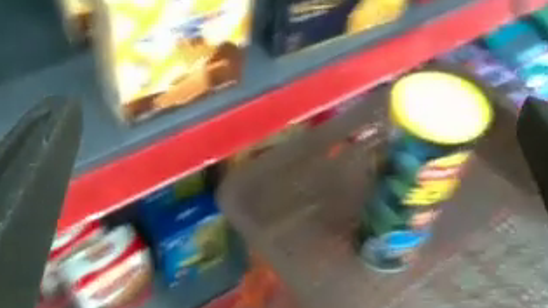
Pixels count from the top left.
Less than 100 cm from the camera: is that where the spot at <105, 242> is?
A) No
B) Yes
B
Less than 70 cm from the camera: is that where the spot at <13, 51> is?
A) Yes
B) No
A
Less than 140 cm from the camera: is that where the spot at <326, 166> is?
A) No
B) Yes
B
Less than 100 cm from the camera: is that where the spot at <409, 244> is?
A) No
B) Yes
B
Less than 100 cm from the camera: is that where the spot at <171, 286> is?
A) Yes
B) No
A
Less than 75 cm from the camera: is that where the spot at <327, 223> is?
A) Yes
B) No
A
